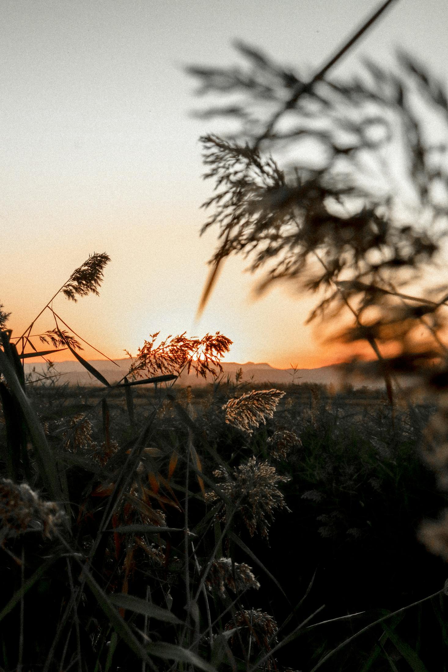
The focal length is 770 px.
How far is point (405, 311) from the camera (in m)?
1.009
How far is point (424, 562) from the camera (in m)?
2.913
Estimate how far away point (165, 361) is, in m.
2.487
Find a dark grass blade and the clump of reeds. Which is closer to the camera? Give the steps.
Dark grass blade: at (145, 529), depth ≈ 189.9 cm
Clump of reeds: at (250, 494), depth ≈ 211.5 cm
Compare the depths: 189.9 < 211.5
Closer: dark grass blade
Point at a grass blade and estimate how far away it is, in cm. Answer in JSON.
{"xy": [144, 608], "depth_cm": 165.7}
